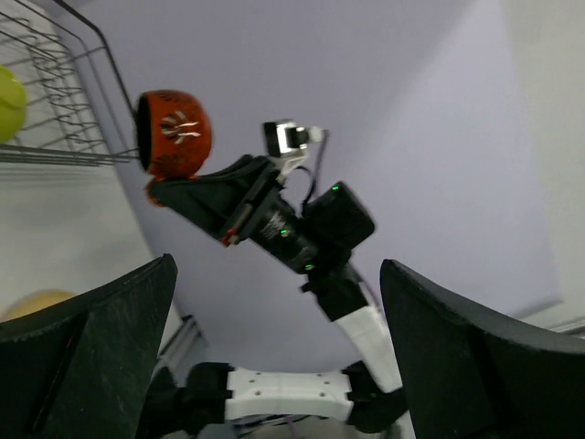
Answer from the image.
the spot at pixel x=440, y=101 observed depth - 75.2 cm
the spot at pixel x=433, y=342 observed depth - 9.3 cm
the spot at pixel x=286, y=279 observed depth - 83.0 cm
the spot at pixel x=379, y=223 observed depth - 81.1 cm
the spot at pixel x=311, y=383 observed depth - 55.4 cm
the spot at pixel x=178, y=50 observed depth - 74.4 cm
